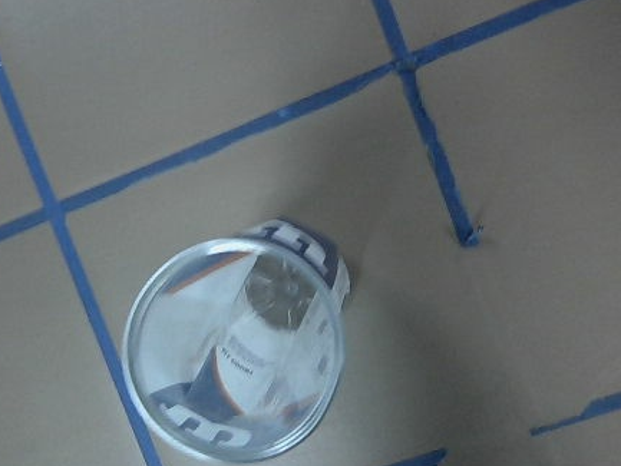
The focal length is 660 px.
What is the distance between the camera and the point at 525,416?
1.368ft

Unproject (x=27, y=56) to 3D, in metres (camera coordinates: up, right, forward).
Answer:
(0.116, -0.185, 0.428)

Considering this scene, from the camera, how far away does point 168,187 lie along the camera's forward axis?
0.426m

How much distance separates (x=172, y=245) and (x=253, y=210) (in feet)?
0.191

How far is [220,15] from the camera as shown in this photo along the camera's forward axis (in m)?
0.418

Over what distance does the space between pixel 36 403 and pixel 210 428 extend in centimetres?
26.9

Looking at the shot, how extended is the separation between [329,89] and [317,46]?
0.027 m

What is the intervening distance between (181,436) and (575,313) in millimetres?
280

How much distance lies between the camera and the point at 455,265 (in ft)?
1.364

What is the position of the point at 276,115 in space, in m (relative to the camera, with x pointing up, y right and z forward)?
(0.073, -0.022, 0.418)

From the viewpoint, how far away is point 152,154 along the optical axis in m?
0.426

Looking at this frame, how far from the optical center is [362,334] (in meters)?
0.422

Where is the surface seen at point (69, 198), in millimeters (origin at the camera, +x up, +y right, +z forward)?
(23, -160, 431)

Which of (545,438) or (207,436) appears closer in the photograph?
(207,436)

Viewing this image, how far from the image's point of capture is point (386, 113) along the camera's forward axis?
1.359 ft

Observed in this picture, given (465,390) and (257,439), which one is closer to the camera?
(257,439)

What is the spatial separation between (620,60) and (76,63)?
331mm

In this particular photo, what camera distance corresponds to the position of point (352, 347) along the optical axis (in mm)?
423

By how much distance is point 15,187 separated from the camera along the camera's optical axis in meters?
0.433

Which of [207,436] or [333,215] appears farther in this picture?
[333,215]

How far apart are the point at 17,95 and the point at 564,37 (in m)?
0.342
